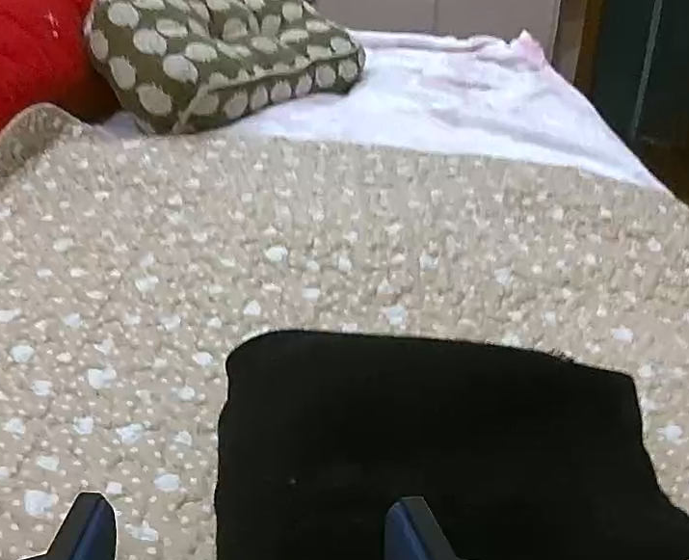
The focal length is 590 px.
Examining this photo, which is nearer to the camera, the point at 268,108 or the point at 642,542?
the point at 642,542

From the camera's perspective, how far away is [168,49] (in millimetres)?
609

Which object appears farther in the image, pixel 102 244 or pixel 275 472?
pixel 102 244

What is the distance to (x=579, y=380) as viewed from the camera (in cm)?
26.6

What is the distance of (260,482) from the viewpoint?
0.199 m

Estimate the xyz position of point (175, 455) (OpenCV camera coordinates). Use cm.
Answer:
(-7.9, 8.3, 26.5)

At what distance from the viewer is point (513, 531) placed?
199mm

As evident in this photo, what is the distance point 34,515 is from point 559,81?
48.15 inches

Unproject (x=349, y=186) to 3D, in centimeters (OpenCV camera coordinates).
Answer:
(0.6, -8.5, 53.7)

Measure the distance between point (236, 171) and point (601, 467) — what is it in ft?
1.370

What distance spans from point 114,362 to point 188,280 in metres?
0.092

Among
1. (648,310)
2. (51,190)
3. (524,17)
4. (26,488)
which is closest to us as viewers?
(26,488)

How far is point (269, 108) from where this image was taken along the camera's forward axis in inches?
28.98

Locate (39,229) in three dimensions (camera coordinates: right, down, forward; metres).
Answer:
(-0.247, -0.048, 0.443)

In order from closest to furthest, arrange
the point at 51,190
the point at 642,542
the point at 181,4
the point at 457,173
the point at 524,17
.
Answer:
1. the point at 642,542
2. the point at 51,190
3. the point at 457,173
4. the point at 181,4
5. the point at 524,17

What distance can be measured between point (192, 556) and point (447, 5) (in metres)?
2.067

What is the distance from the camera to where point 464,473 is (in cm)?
21.9

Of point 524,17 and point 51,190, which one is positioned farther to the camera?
point 524,17

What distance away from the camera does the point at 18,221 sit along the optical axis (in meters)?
0.456

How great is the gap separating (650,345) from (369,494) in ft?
0.948

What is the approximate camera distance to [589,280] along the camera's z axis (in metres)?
0.452

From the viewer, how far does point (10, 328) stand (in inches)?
13.04

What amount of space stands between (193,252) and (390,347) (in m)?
0.210
